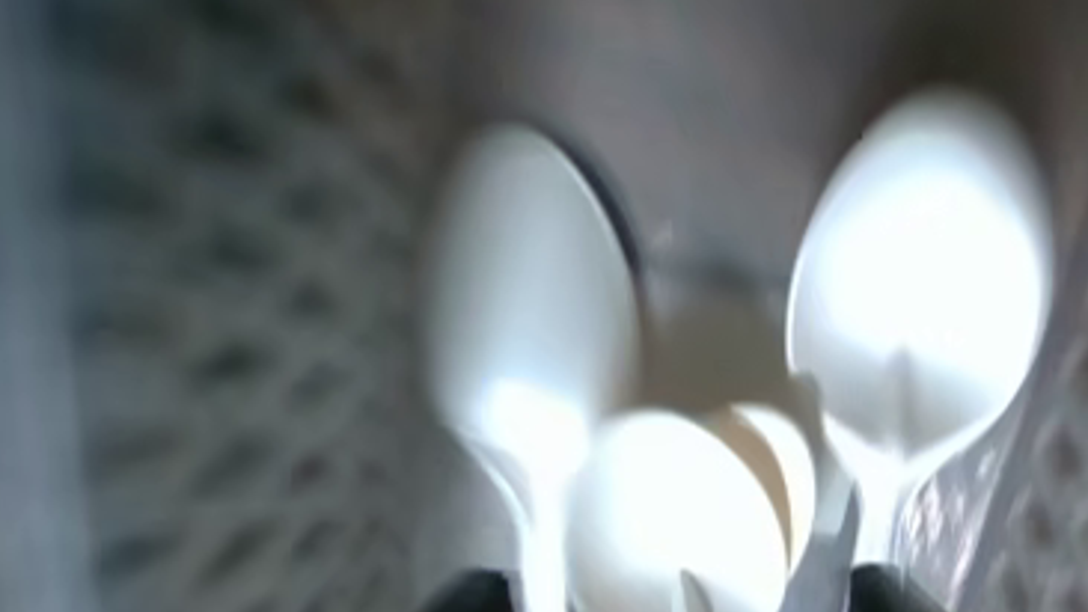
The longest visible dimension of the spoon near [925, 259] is 6.9 centimetres.
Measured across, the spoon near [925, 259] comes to 3.9 centimetres.
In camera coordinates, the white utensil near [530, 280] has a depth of 16.4 centimetres.
